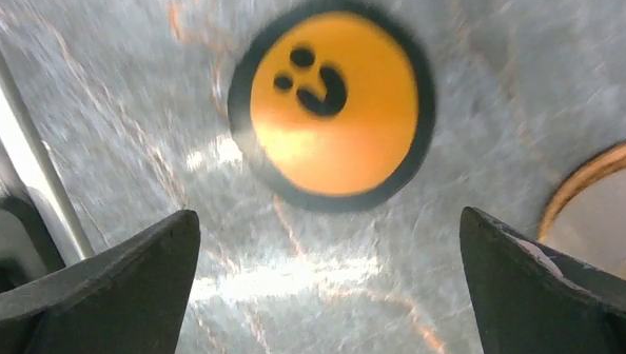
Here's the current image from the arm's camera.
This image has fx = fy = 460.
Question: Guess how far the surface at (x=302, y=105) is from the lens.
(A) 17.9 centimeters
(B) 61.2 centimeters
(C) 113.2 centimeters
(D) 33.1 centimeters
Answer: (A) 17.9 centimeters

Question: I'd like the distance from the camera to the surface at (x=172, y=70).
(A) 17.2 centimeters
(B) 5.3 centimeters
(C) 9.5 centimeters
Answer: (A) 17.2 centimeters

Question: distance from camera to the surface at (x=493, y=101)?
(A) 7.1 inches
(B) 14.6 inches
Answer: (A) 7.1 inches

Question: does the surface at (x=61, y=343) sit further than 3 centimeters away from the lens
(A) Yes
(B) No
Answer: (A) Yes

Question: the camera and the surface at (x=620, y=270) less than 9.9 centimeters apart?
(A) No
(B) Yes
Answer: (A) No

